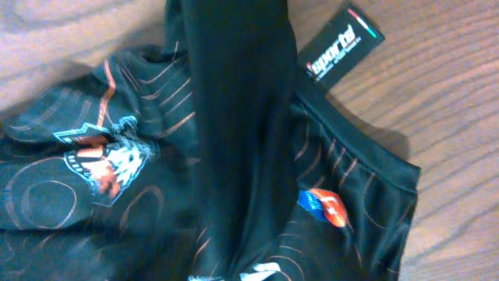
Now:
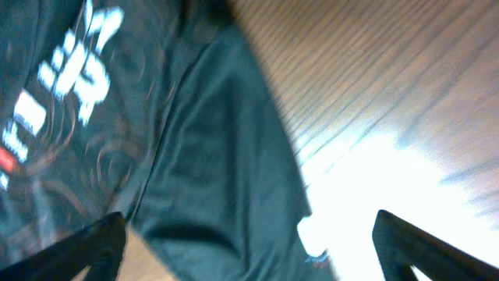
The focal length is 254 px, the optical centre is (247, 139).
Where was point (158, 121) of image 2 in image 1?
out of view
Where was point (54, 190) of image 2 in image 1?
out of view
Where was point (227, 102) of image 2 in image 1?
out of view
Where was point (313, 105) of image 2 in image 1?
out of view
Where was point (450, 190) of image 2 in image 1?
out of view
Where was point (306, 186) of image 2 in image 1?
out of view
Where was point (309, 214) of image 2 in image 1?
out of view
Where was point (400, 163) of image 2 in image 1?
out of view
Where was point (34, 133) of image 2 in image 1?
out of view
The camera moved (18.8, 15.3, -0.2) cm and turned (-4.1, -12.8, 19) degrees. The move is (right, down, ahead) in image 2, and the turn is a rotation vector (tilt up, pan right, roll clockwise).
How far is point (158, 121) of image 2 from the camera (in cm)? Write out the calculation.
Match in image 1: out of view, so can't triangulate
Depth: about 20.9 cm
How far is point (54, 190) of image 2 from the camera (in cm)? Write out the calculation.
Match in image 1: out of view, so can't triangulate
Depth: about 26.5 cm
